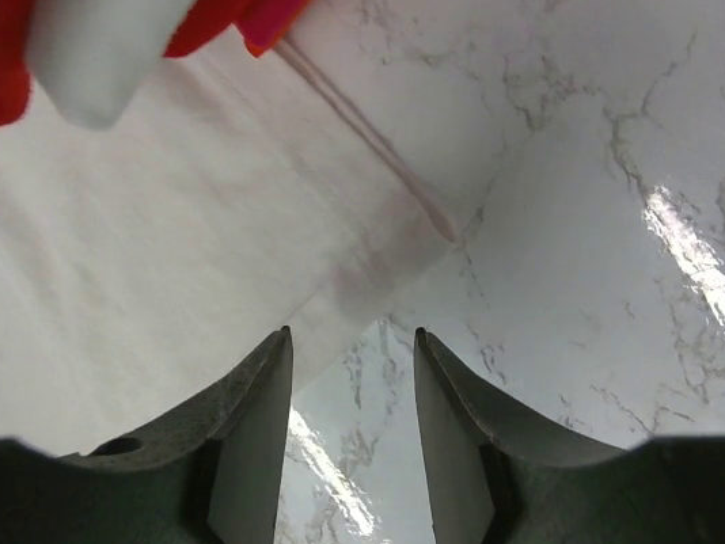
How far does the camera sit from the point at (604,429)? 15.6 cm
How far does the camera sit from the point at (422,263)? 16.6 cm
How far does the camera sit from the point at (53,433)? 25.7 cm
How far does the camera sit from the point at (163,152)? 19.5 cm
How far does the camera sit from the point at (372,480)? 19.1 cm
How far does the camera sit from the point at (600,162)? 14.1 cm
